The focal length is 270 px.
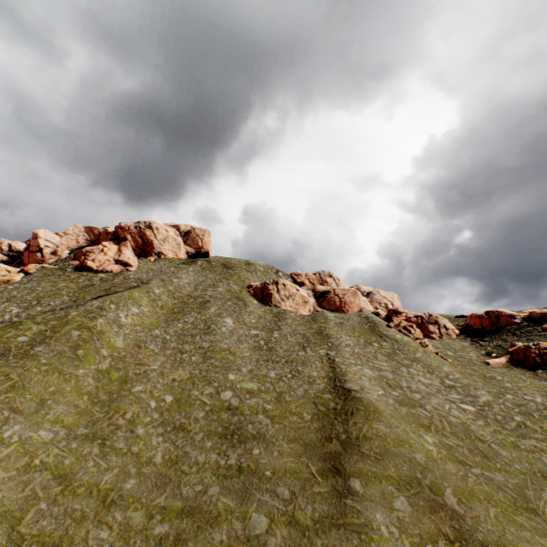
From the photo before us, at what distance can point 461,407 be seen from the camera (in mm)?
28297

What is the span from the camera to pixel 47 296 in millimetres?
50062

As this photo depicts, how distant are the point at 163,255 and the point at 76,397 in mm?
53604

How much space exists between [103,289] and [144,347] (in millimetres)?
26626

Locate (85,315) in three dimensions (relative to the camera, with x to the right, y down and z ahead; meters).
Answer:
(-23.96, 5.40, 34.94)

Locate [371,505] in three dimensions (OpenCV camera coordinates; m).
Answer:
(5.93, 14.07, 16.58)

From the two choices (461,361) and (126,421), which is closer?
(126,421)

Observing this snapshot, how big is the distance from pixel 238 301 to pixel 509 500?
44.3 m

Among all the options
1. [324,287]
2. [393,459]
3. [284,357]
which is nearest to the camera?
[393,459]

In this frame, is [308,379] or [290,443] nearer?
[290,443]

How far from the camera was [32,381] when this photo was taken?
23.8 metres

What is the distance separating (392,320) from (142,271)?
56085 millimetres

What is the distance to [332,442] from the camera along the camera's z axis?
2159 centimetres

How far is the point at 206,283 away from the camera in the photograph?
2493 inches

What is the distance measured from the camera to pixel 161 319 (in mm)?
42562

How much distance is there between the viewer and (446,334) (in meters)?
50.9

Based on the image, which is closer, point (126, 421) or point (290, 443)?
point (290, 443)

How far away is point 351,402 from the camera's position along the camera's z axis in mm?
26047

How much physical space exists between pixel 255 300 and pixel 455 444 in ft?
138

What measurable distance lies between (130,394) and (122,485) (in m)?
9.83

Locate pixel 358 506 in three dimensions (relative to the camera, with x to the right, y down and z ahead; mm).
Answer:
(5126, 14037, 16484)

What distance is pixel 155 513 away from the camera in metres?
16.6

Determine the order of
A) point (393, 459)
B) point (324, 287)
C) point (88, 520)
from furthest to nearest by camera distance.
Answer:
1. point (324, 287)
2. point (393, 459)
3. point (88, 520)
